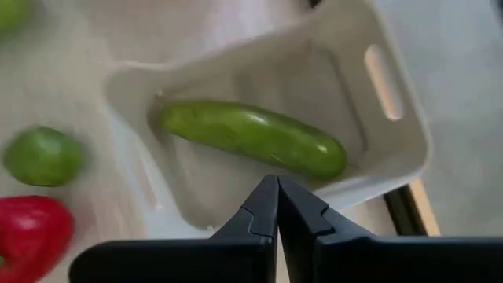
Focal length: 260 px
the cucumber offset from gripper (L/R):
1.3 cm left.
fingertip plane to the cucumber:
9.2 cm.
